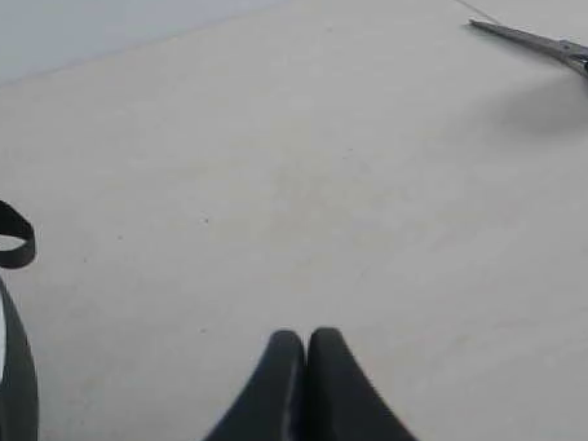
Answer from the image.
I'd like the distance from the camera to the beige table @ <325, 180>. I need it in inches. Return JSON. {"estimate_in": 17}
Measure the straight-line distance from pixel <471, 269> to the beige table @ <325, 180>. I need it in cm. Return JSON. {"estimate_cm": 13}
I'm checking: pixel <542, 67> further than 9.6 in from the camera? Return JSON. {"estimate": true}
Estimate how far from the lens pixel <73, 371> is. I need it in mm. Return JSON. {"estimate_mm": 344}
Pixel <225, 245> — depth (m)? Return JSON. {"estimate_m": 0.40}
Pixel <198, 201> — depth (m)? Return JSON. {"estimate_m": 0.44}
